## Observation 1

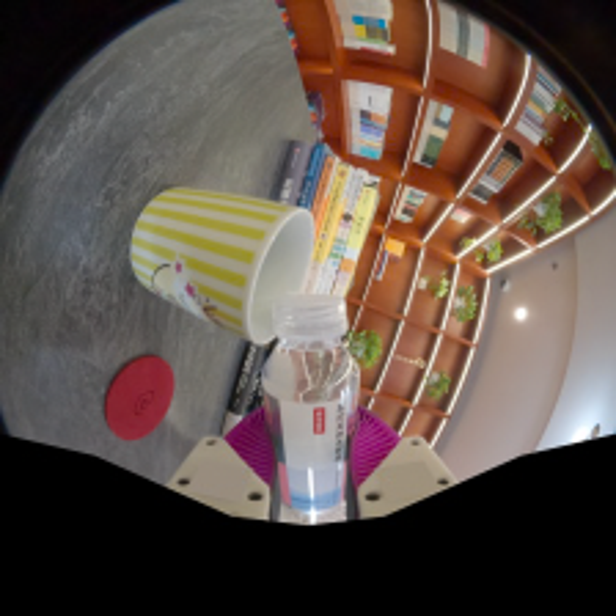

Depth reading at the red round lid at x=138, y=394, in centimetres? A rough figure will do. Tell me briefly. About 15 cm from the camera.
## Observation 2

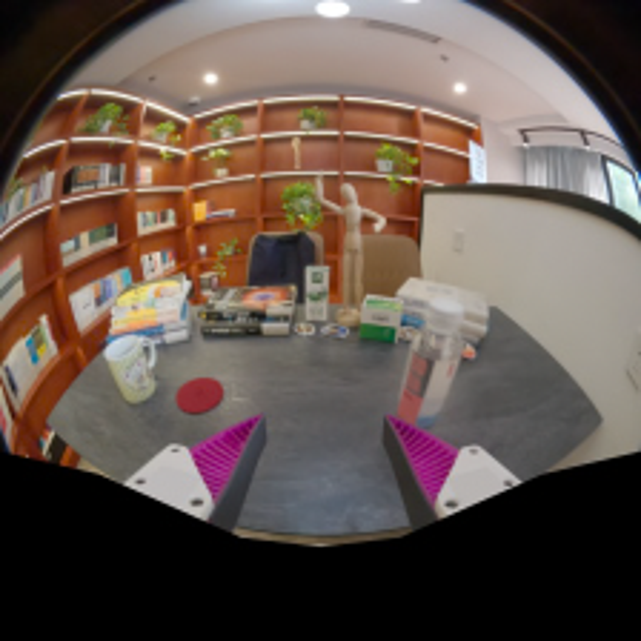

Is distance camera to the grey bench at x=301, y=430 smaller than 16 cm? No
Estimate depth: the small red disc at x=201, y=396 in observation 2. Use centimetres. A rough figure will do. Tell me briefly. Somewhere near 36 cm.
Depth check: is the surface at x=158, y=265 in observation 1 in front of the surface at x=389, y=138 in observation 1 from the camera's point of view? Yes
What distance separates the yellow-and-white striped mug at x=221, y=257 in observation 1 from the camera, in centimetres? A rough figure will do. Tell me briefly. 9 cm from the camera.
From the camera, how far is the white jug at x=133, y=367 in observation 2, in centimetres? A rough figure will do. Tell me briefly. 31 cm.
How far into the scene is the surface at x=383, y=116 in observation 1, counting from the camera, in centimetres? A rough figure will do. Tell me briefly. Looks like 102 cm.
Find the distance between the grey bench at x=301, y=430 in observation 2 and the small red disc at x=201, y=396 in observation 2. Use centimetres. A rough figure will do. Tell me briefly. Around 18 cm, point to point.
